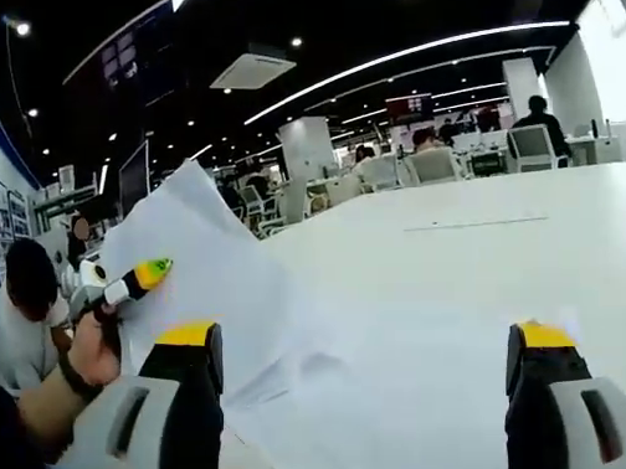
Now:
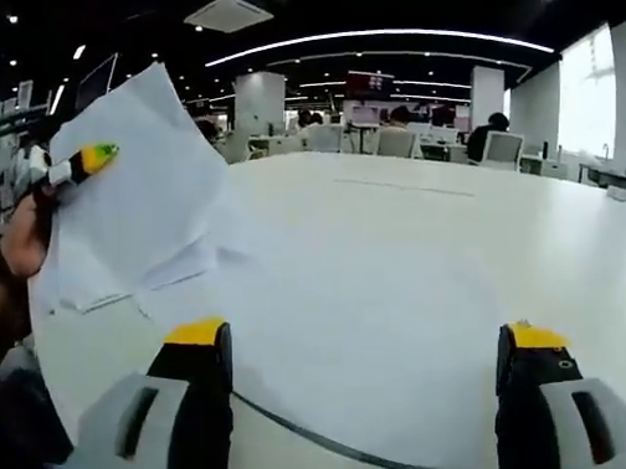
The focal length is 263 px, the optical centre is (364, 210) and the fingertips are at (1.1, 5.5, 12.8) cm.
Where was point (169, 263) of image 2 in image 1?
[255, 383]
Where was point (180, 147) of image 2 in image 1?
[235, 250]
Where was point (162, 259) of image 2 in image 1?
[247, 380]
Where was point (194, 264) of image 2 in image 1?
[280, 383]
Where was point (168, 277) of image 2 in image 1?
[257, 397]
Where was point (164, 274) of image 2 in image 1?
[253, 395]
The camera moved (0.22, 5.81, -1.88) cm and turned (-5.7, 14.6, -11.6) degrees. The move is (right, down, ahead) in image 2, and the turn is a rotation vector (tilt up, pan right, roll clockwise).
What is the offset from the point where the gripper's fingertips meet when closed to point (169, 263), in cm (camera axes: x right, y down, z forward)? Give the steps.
Same point in image 1: (255, 383)
Lens distortion: too large to triangulate
Estimated depth ≈ 16.1 cm
Right of the camera ≈ -15.3 cm
Down from the camera ≈ 4.2 cm
Offset = (right, down, depth) - fingertips = (-15.3, 4.2, 16.1) - (1.1, 5.5, 12.8) = (-16.4, -1.3, 3.3) cm
Between the fingers? no
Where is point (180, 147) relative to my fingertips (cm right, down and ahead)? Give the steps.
Same point in image 1: (235, 250)
Lens distortion: too large to triangulate
Estimated depth ≈ 22.1 cm
Right of the camera ≈ -19.3 cm
Down from the camera ≈ -6.7 cm
Offset = (right, down, depth) - fingertips = (-19.3, -6.7, 22.1) - (1.1, 5.5, 12.8) = (-20.4, -12.2, 9.3) cm
Between the fingers? no
